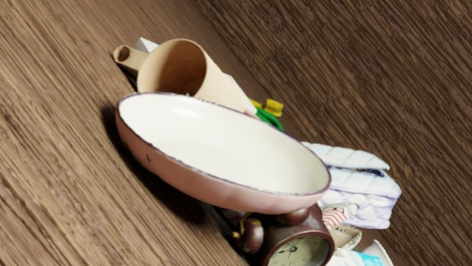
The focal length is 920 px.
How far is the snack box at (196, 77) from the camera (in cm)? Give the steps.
Endpoints: (136, 84), (256, 109)
True size ≈ 15.5 cm
Size in the image = √((256 - 136)² + (109 - 84)²) = 123 px
Depth = focal length · true size / size in the image = 920 · 15.5 / 123 = 115.9 cm
